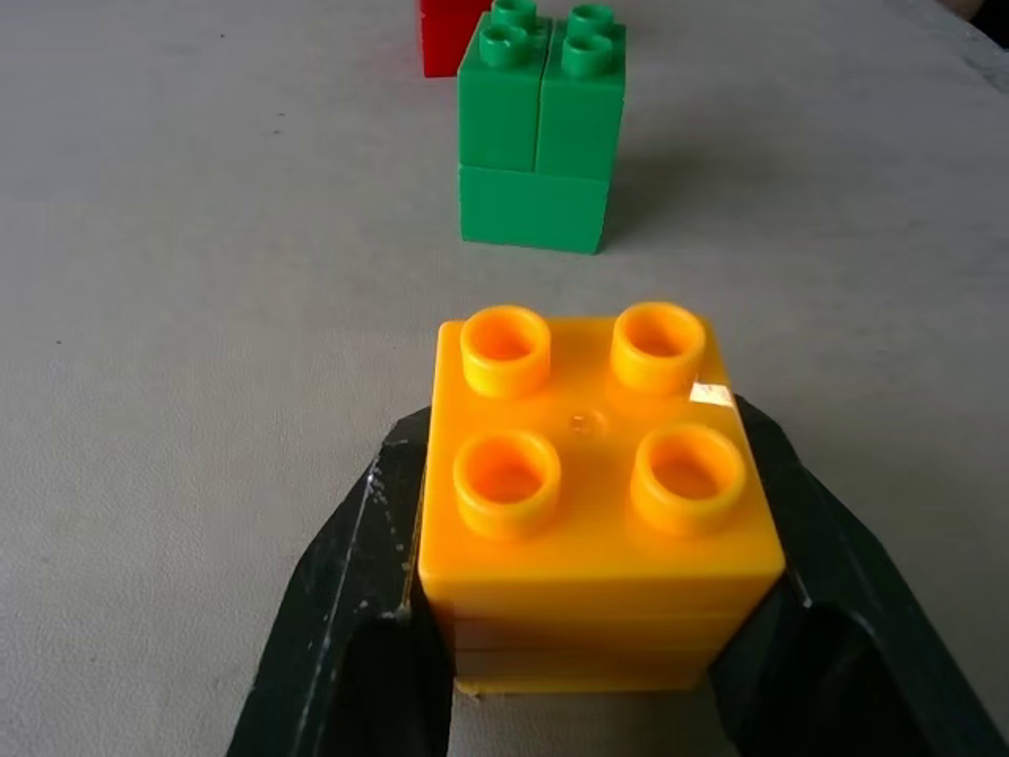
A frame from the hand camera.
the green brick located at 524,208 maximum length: 0.031 metres
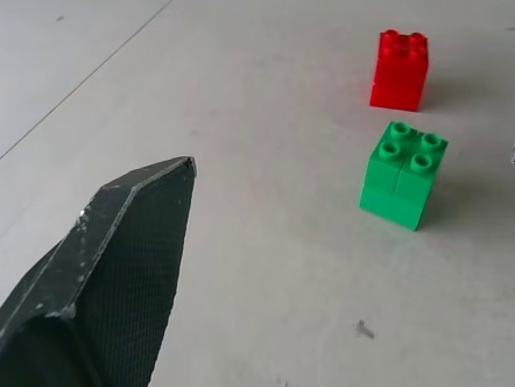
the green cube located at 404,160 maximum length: 0.047 metres
